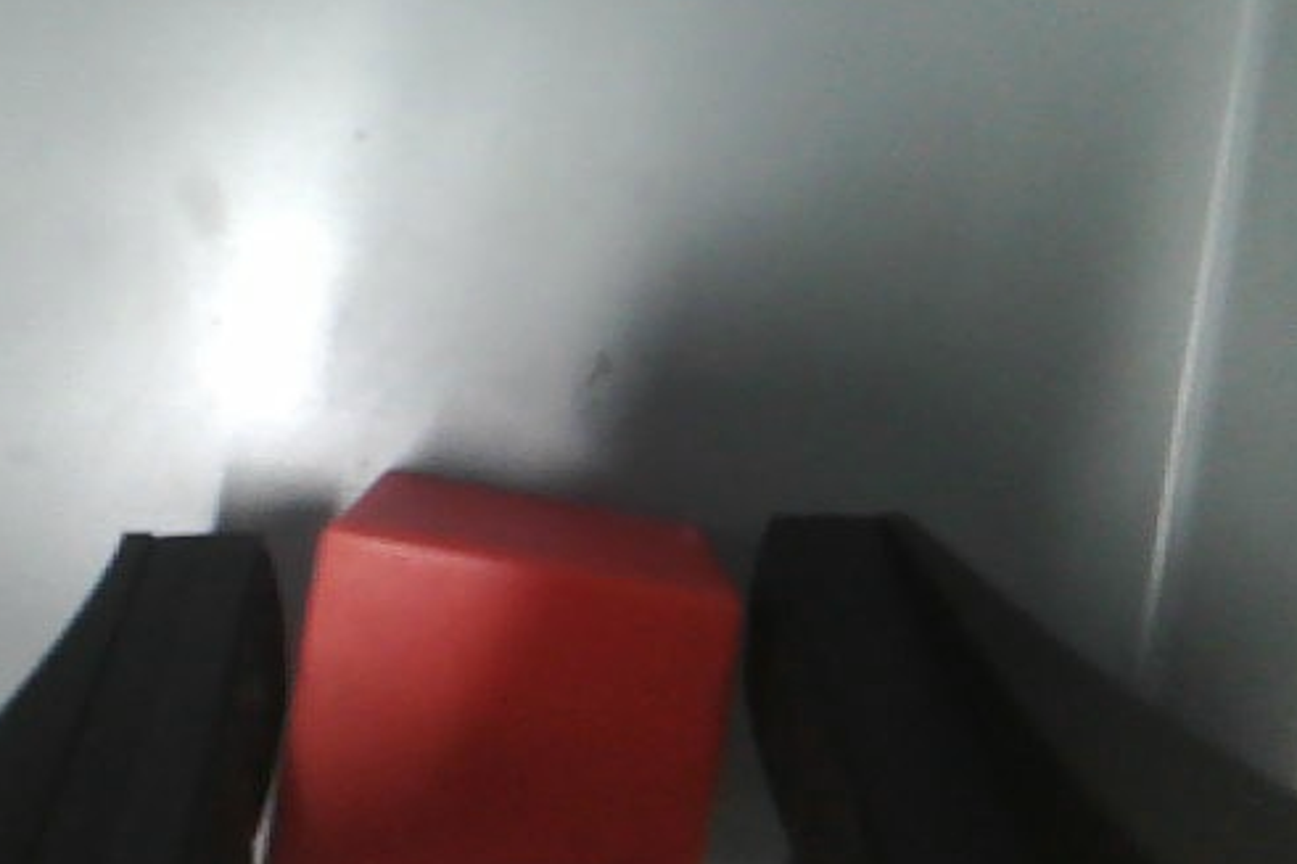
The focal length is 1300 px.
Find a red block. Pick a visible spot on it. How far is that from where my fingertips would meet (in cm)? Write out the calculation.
Where the fingertips would meet: pixel (508, 582), depth ≈ 12.0 cm
Red block: pixel (511, 706), depth ≈ 10.4 cm
Forward = object depth - fingertip depth = 10.4 - 12.0 = -1.6 cm
Right of the fingertips ≈ 0.0 cm
Down from the fingertips ≈ 0.6 cm
Distance = √(forward² + right² + down²) = √((-1.6)² + 0.0² + 0.6²) = 1.7 cm
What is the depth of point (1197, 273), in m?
0.14
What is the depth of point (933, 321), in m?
0.14
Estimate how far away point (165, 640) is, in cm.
9.5
